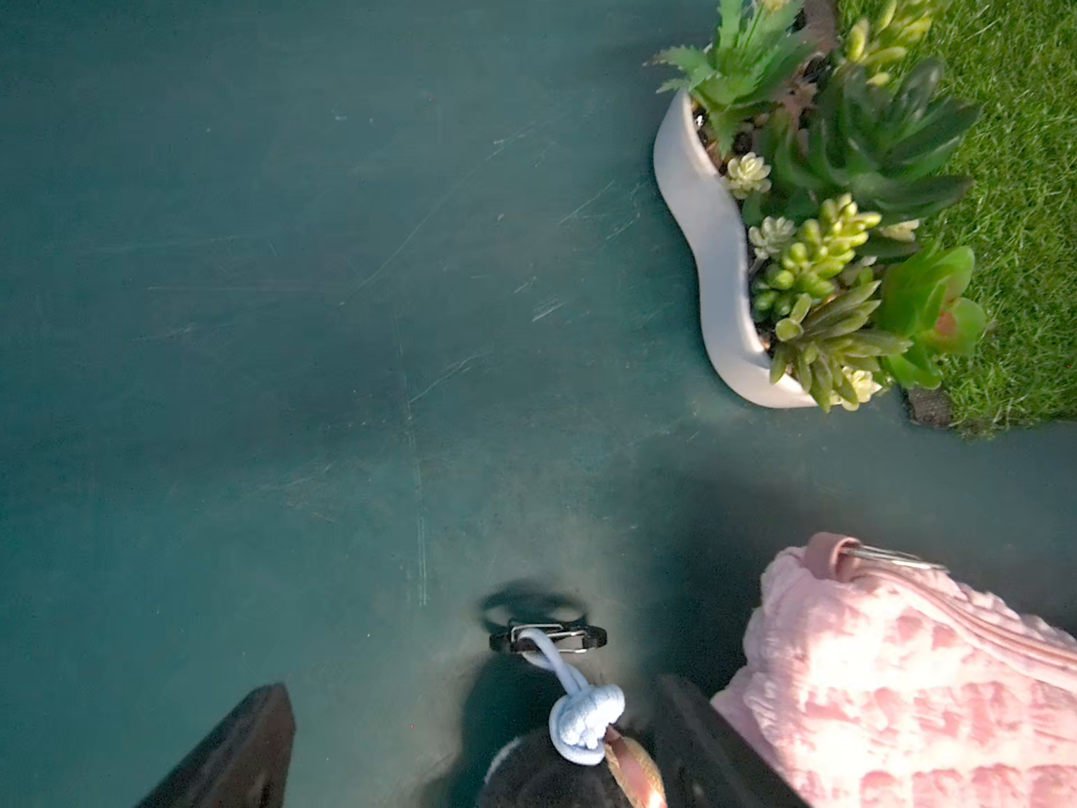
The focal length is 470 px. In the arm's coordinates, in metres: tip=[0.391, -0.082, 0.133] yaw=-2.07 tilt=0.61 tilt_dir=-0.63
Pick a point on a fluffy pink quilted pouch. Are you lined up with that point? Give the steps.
Fluffy pink quilted pouch: at (915, 697)
Spot straight below the gripper: (449, 575)
Error right in the picture: about 0.146 m
Error up in the picture: about -0.026 m
Picture right, in the arm's axes = (cos(yaw), sin(yaw)) = (cos(-2.07), sin(-2.07)) = (-0.479, -0.878)
Picture up, in the arm's axes = (-sin(yaw), cos(yaw)) = (0.878, -0.479)
Move = error right * picture right + error up * picture up = 0.146 * (-0.479, -0.878) + (-0.026) * (0.878, -0.479) = (-0.093, -0.116) m
Goal = tip + move = (0.391, -0.082) + (-0.093, -0.116) = (0.298, -0.198) m
Length of the move = sqrt((-0.093)^2 + (-0.116)^2) = 0.149 m
Lined up (within 0.02 m)? 0.149 >= 0.02, so no
